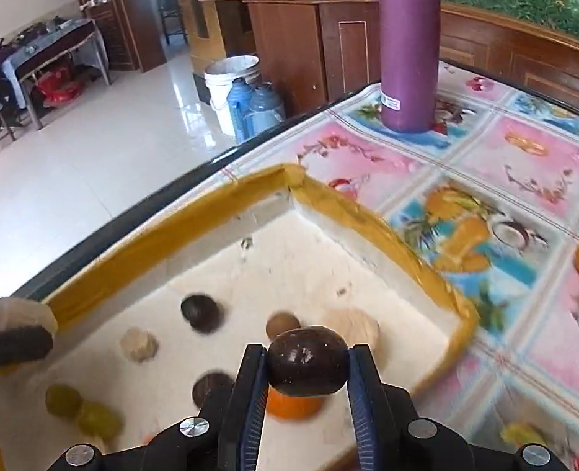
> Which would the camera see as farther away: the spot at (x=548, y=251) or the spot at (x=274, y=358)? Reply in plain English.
Of the spot at (x=548, y=251) and the spot at (x=274, y=358), the camera is farther from the spot at (x=548, y=251).
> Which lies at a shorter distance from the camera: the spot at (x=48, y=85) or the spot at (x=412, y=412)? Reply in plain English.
Of the spot at (x=48, y=85) and the spot at (x=412, y=412), the shallower in depth is the spot at (x=412, y=412).
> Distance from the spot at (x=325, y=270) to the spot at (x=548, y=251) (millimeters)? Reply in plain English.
The vector from the spot at (x=548, y=251) to the spot at (x=325, y=270) has a length of 180 mm.
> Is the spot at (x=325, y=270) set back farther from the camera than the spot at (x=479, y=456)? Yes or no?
Yes
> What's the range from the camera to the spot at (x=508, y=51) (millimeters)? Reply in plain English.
Along the camera's viewing axis, the spot at (x=508, y=51) is 933 mm out.
